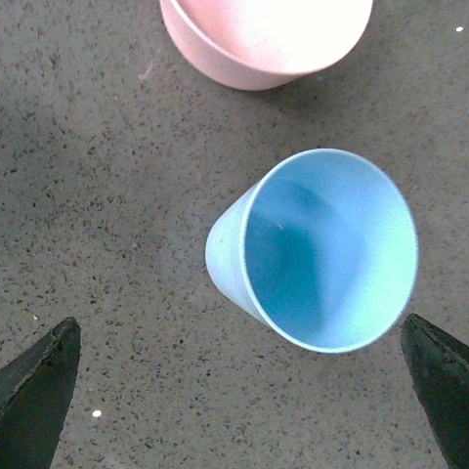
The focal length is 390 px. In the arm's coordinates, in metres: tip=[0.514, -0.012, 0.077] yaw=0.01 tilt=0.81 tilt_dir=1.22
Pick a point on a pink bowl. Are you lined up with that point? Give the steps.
Pink bowl: at (249, 44)
Where the gripper would land if it went straight down: (145, 323)
Error right in the image ~ 0.048 m
Error up in the image ~ 0.164 m
Image right, in the arm's axes = (cos(yaw), sin(yaw)) = (cos(0.01), sin(0.01)) = (1.000, 0.010)
Image up, in the arm's axes = (-sin(yaw), cos(yaw)) = (-0.010, 1.000)
Move = error right * image right + error up * image up = 0.048 * (1.000, 0.010) + 0.164 * (-0.010, 1.000) = (0.046, 0.164) m
New position = tip + move = (0.514, -0.012) + (0.046, 0.164) = (0.560, 0.152) m
Length of the move = sqrt(0.046**2 + 0.164**2) = 0.170 m
Lined up (within 0.02 m)? 0.170 >= 0.02, so no
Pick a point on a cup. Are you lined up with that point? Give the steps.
Cup: at (283, 246)
Where the gripper would land if it went straight down: (145, 323)
Error right in the image ~ 0.074 m
Error up in the image ~ 0.044 m
Image right, in the arm's axes = (cos(yaw), sin(yaw)) = (cos(0.01), sin(0.01)) = (1.000, 0.010)
Image up, in the arm's axes = (-sin(yaw), cos(yaw)) = (-0.010, 1.000)
Move = error right * image right + error up * image up = 0.074 * (1.000, 0.010) + 0.044 * (-0.010, 1.000) = (0.074, 0.045) m
New position = tip + move = (0.514, -0.012) + (0.074, 0.045) = (0.588, 0.033) m
Length of the move = sqrt(0.074**2 + 0.045**2) = 0.087 m
Lined up (within 0.02 m)? 0.087 >= 0.02, so no
